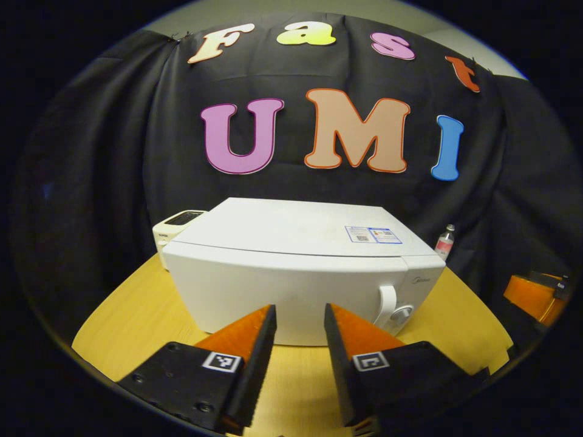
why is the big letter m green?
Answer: it's not green, it's a peachy tan
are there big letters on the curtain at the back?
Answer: yes, there are big colourful letters on the curtain.
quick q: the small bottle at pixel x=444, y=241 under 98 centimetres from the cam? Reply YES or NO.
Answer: YES.
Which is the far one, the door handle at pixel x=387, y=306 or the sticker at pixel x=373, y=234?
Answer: sticker
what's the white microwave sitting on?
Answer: the white microwave is sitting on a light wooden table.
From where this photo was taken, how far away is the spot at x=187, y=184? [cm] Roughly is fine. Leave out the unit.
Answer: 66
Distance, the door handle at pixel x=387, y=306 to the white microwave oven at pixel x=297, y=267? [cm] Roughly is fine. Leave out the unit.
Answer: 12
